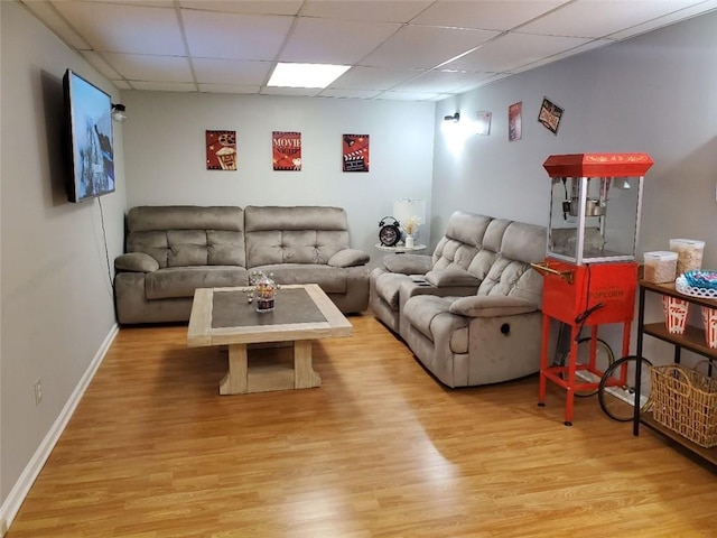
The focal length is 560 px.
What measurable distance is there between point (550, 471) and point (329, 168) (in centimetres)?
433

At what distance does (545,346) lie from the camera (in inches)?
140

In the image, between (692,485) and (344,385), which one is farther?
(344,385)

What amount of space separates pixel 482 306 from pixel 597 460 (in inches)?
45.1

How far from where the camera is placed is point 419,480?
8.81 ft

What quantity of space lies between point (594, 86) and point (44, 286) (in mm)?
3548

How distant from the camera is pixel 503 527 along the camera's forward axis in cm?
233

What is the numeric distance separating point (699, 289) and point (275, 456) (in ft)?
7.28

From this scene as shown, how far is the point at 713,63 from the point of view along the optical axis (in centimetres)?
291

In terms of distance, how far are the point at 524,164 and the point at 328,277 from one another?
2.10m

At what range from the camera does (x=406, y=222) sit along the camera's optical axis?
607 centimetres

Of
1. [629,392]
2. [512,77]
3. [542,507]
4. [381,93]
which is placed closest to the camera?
[542,507]

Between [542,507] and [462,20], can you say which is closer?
[542,507]

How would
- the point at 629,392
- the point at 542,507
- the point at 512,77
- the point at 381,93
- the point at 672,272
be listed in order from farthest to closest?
the point at 381,93 → the point at 512,77 → the point at 629,392 → the point at 672,272 → the point at 542,507

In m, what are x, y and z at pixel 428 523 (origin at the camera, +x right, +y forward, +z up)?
(0.29, 2.35, -1.06)

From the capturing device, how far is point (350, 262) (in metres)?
5.64

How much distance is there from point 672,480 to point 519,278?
1.78 metres

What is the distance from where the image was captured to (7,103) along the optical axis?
254 cm

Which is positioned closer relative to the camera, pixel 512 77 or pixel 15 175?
pixel 15 175

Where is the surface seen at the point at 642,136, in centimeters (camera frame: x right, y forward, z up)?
(171, 339, 80)

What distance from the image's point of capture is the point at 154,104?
579 centimetres

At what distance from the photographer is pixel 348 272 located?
220 inches

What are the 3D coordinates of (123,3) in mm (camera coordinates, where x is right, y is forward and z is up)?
(-1139, 2738, 1286)
